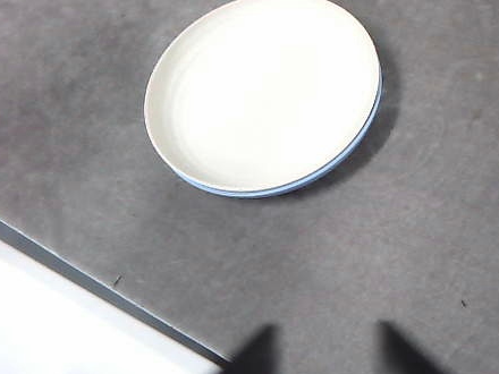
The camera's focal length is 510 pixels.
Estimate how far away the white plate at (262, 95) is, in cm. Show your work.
True span ≈ 20.2 cm
Opposite edges: (156, 149), (371, 41)
Span in the image = √((371 − 156)² + (149 − 41)²) = 241 px
Depth = focal length × true span / span in the image = 510 × 20.2 / 241 = 42.7 cm
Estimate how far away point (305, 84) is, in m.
0.449
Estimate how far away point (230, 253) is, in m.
0.399
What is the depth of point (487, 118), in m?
0.404
